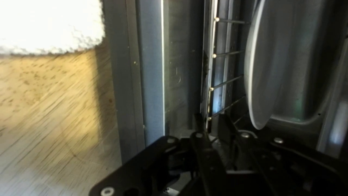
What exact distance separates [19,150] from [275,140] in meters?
0.16

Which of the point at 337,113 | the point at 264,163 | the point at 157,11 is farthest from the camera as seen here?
the point at 337,113

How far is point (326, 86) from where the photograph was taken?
298 mm

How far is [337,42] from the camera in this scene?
283mm

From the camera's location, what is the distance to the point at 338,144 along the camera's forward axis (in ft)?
0.65

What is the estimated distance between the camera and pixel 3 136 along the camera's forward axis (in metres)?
0.12

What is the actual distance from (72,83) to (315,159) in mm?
160

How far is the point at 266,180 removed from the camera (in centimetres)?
8.0

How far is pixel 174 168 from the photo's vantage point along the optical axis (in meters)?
0.12

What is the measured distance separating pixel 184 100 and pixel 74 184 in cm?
13.6

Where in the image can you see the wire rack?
(214, 55)

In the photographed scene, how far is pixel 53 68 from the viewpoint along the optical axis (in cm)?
13.6

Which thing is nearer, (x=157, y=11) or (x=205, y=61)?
(x=157, y=11)

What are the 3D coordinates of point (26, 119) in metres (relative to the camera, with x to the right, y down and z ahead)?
(-0.096, 0.013, 0.129)

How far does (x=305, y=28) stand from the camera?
0.29 metres

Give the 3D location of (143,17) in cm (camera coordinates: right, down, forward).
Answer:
(-2.4, -6.2, 15.2)

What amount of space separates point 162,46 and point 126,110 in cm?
6.2

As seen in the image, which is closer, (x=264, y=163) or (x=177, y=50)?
(x=264, y=163)
